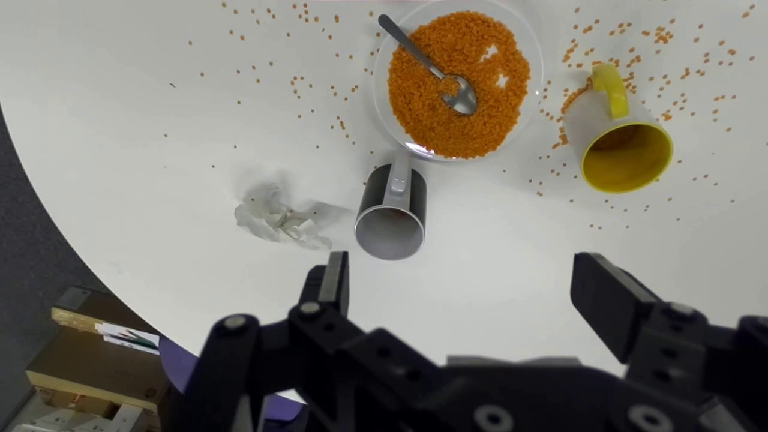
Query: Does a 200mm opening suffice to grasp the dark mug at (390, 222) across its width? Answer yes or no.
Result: Yes.
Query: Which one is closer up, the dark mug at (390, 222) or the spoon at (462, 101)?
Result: Looks like the spoon.
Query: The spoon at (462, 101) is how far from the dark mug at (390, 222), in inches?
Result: I get 7.3in.
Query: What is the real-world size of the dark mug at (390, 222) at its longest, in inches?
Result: That's around 4.9in.
